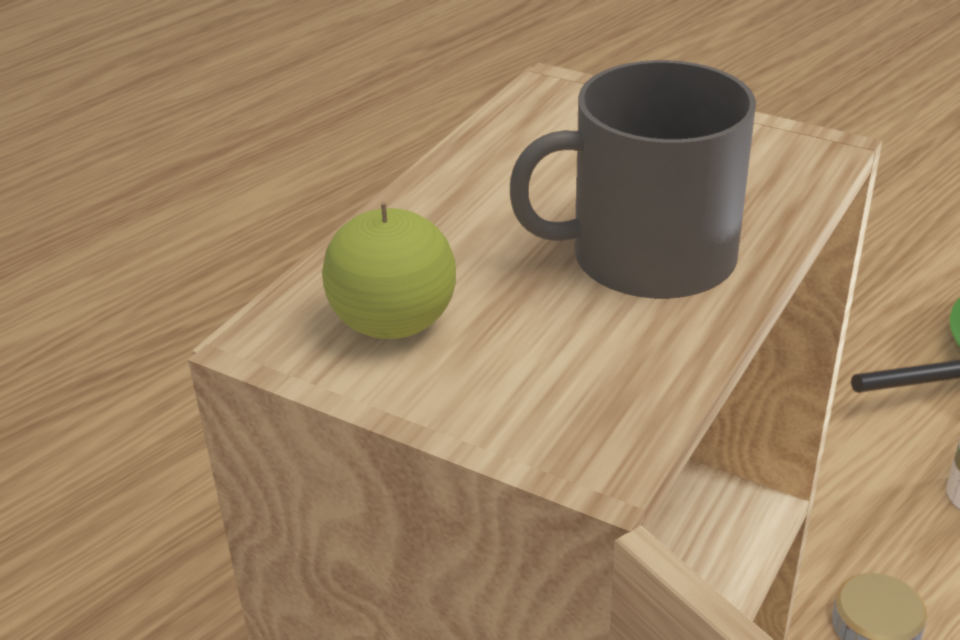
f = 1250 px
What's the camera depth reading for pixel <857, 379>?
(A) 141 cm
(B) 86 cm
A
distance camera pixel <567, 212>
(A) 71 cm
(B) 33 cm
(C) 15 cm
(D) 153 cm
A
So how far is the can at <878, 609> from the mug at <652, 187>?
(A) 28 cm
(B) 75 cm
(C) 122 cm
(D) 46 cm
B
